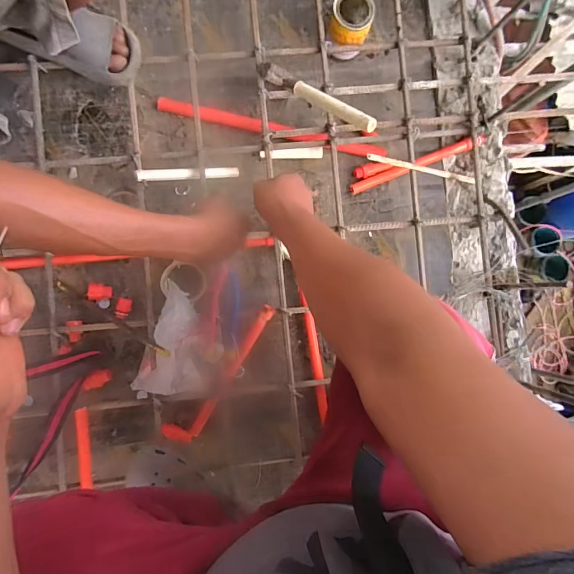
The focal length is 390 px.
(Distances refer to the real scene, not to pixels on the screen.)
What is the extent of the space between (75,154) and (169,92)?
0.242m

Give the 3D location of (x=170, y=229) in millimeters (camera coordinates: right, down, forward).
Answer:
(-142, -71, 473)

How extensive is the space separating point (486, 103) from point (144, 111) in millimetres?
769

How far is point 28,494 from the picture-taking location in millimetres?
788

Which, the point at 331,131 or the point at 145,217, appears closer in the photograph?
the point at 145,217

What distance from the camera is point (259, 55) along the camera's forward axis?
0.774 meters

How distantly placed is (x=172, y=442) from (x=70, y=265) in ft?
1.396

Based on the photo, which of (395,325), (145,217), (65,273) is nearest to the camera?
(395,325)

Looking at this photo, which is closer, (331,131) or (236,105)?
(331,131)

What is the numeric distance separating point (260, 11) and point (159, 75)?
27.7cm

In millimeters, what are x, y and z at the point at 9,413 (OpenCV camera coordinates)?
(-180, 82, 250)

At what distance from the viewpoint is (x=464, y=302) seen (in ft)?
2.784

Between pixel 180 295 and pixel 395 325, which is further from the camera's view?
pixel 180 295

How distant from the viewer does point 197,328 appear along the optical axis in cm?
77.9

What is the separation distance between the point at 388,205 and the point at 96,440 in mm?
802

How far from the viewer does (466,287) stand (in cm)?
84.4

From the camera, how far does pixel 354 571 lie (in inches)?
10.91

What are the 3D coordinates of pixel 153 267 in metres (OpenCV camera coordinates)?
(-0.269, -0.039, 0.779)

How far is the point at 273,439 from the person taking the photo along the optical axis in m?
0.829

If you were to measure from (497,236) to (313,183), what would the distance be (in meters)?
0.441

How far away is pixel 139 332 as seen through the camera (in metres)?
0.771

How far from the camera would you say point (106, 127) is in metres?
0.824

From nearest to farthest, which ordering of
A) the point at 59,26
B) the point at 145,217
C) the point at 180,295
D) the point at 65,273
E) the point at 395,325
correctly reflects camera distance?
the point at 395,325, the point at 145,217, the point at 59,26, the point at 180,295, the point at 65,273
